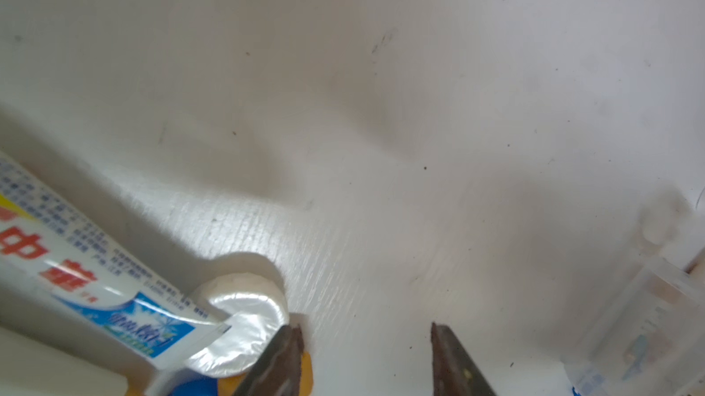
Along the gripper's axis, how far is the pearly white disc ahead of the jaws? -> 2.4 centimetres
With a tolerance of 4 centimetres, is the gripper pointed at the pearly white disc? Write 1 for yes and 0 for no. -> 0
